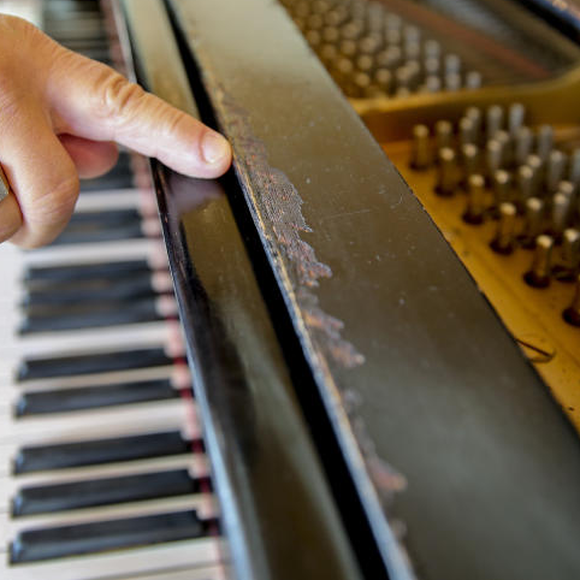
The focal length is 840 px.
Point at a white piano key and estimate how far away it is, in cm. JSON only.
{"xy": [9, 528], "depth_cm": 37.7}
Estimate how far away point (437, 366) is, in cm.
23.3
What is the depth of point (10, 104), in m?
0.322
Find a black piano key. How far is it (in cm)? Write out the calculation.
Position in the image: (105, 537)
Endpoints: (9, 549), (203, 522)
Span in the image = √((203 - 9)² + (549 - 522)²) = 196 px
Physical span ≈ 8.7 cm
Distance = focal length · physical span / span in the image = 840 · 8.7 / 196 = 37.3 cm
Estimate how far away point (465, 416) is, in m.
0.223
